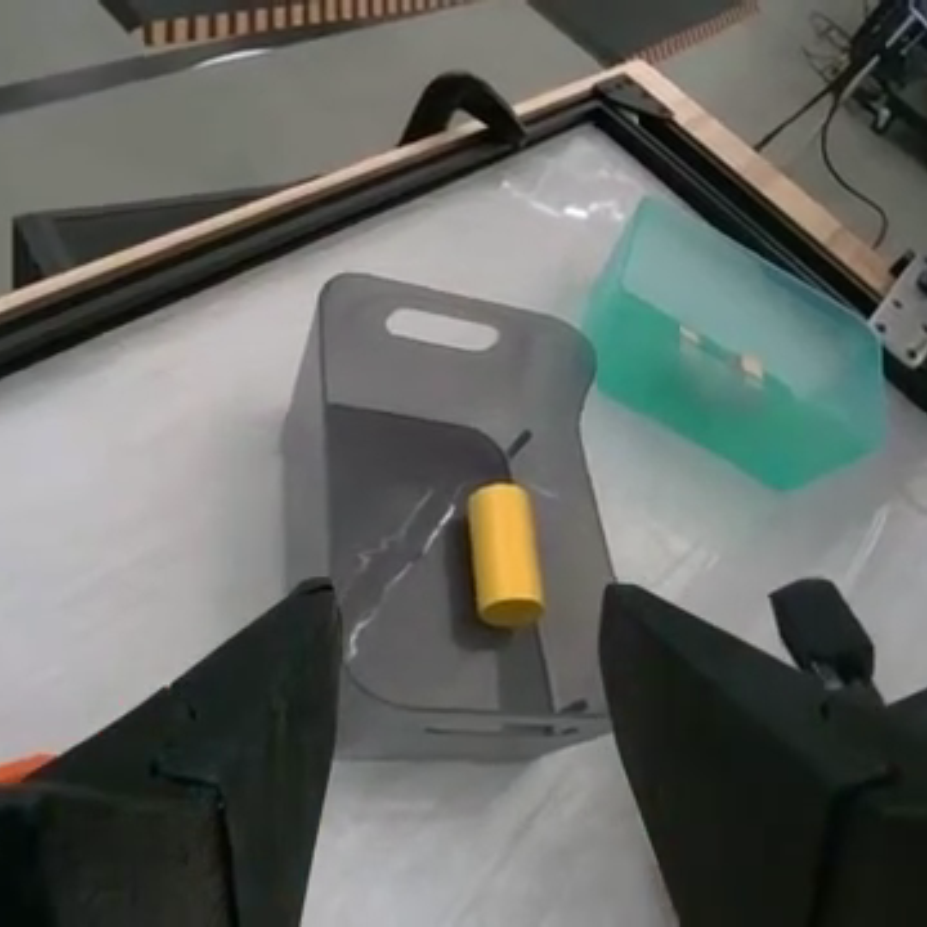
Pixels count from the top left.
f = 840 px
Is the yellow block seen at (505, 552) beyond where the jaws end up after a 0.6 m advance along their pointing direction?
no
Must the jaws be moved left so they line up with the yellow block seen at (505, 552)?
no
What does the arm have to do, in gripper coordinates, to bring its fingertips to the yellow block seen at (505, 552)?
right by 0.037 m, down by 0.106 m, forward by 0.243 m
